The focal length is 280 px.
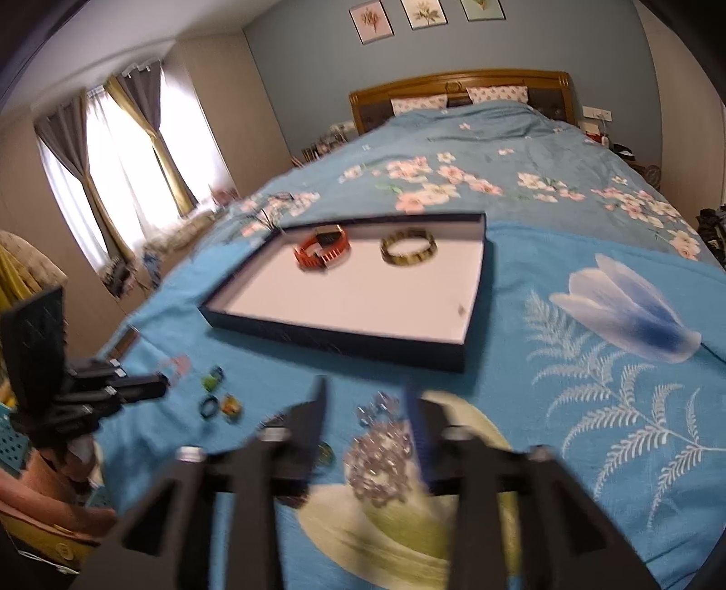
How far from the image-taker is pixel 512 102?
47.49 inches

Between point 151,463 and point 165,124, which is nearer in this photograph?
point 151,463

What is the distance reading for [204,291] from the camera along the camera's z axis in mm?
374

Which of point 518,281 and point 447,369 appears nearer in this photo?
point 447,369

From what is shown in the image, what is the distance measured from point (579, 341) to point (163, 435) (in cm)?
36.5

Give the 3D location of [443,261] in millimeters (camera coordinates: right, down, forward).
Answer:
(80, -53, 271)

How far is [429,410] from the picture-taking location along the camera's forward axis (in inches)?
3.66

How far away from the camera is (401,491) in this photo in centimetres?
13.0

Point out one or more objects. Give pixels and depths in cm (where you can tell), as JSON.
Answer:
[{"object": "crystal bracelet", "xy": [381, 454]}, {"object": "tray", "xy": [339, 337], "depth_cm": 19.9}]

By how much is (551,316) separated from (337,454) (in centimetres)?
18.5

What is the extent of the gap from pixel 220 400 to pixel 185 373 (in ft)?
0.262

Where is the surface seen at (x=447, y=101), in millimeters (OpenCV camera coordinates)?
(599, -1544, 1520)

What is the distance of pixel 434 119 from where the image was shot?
1460mm

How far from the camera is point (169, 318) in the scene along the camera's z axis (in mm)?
362

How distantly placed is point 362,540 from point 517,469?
3.93 inches

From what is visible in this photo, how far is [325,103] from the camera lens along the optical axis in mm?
2047

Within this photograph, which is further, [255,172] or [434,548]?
[255,172]

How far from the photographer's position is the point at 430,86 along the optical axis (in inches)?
60.25
